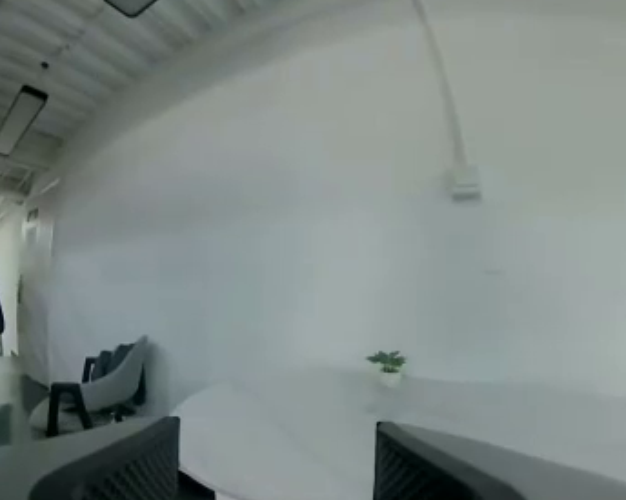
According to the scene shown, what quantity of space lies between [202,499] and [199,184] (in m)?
1.385

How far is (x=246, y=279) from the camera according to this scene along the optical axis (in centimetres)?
95.2

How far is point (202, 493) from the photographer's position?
33.28 inches

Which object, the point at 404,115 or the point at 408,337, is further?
the point at 404,115

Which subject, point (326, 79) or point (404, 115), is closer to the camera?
point (404, 115)

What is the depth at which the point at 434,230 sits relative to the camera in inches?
29.90

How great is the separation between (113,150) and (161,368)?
1.435 metres

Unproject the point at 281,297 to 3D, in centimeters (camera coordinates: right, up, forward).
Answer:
(-10.4, -15.6, 89.0)

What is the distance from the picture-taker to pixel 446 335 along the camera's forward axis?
69.4 cm

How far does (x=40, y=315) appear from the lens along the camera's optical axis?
1645 millimetres

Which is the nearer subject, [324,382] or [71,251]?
[324,382]

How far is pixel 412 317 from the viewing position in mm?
737

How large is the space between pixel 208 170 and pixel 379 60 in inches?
30.93

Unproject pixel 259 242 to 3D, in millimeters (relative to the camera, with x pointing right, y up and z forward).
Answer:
(-188, 28, 957)

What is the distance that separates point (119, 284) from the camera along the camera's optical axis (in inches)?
48.72

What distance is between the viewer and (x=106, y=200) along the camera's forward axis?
1.424m

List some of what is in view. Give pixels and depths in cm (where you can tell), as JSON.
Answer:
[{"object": "tiny green potted plant", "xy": [384, 364], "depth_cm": 65.6}, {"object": "big curved white tabletop", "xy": [545, 455]}]

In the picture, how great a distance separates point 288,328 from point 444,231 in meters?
0.553
